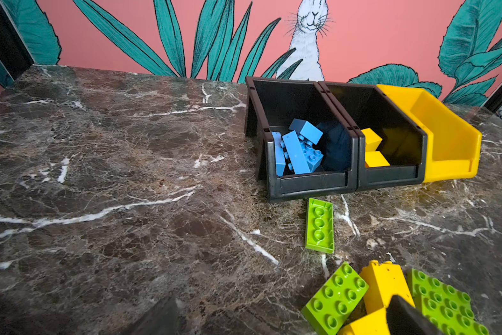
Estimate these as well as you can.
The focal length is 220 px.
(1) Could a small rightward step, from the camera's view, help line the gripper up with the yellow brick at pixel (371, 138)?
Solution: Yes
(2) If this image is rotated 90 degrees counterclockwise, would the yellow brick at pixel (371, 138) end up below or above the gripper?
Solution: Above
